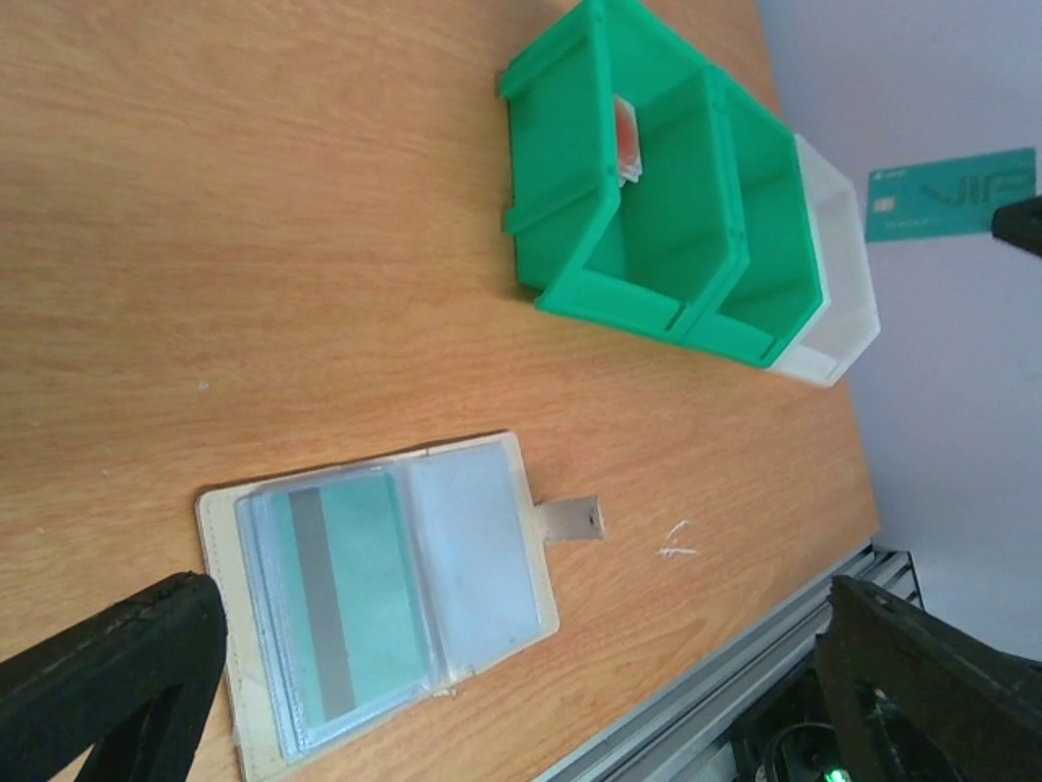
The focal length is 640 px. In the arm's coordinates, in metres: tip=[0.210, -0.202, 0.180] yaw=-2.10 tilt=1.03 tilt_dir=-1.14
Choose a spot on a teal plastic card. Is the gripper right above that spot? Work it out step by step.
Teal plastic card: pixel (953, 196)
Spot straight below the gripper: (169, 598)
Offset right in the picture ≈ 0.335 m
Offset up in the picture ≈ 0.233 m
Picture right, in the arm's axes = (cos(yaw), sin(yaw)) = (cos(-2.10), sin(-2.10)) = (-0.505, -0.863)
Picture up, in the arm's axes = (-sin(yaw), cos(yaw)) = (0.863, -0.505)
Move = offset right × picture right + offset up × picture up = 0.335 × (-0.505, -0.863) + 0.233 × (0.863, -0.505) = (0.032, -0.407) m
New position = tip + move = (0.210, -0.202) + (0.032, -0.407) = (0.242, -0.609) m
Distance to move = √(0.032² + (-0.407)²) = 0.408 m
Lined up (within 0.02 m)? 0.408 ≥ 0.02, so no
